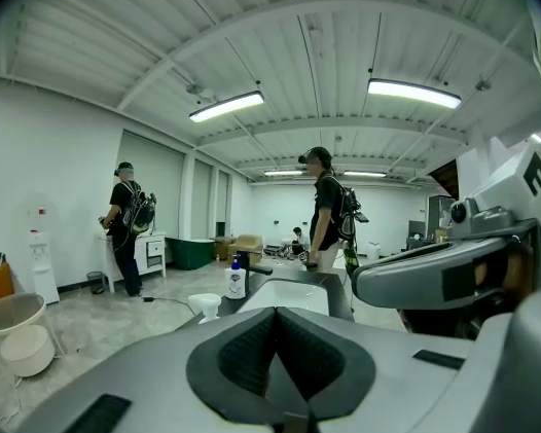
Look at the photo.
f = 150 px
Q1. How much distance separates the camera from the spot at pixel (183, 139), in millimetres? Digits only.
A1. 3193

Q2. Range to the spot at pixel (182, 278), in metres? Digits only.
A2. 2.537

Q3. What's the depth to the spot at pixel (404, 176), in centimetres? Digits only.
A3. 435.8

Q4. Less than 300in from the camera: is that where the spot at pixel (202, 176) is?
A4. Yep.

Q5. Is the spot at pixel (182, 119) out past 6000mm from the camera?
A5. Nope.

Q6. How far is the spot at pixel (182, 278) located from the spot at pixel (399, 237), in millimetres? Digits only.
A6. 6604

